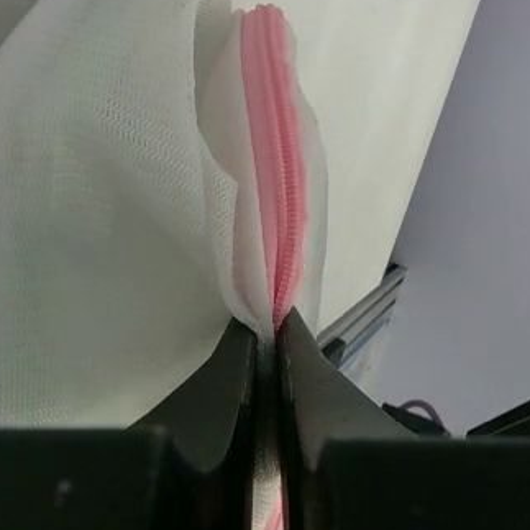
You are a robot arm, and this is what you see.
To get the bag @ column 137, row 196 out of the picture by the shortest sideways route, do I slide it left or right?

Left

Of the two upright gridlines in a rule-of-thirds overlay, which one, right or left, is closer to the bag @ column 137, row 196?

Left

